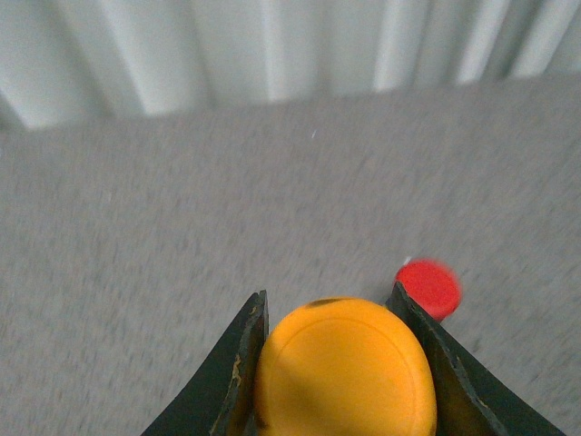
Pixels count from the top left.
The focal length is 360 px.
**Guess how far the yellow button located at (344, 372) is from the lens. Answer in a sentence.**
The depth of the yellow button located at (344, 372) is 73 mm.

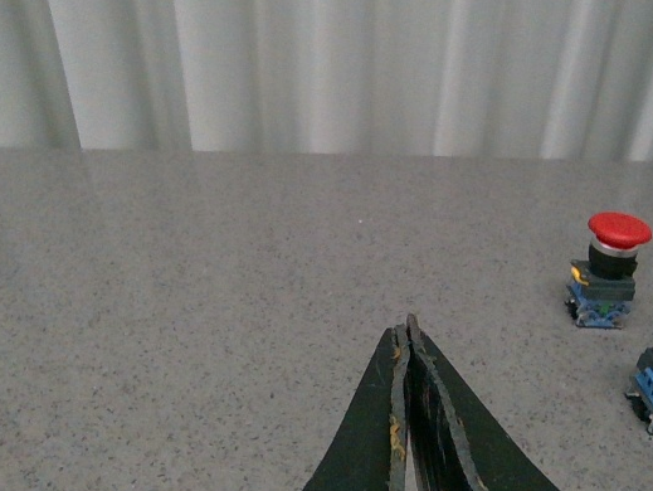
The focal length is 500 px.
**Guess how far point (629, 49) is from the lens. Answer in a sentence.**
The depth of point (629, 49) is 580 mm.

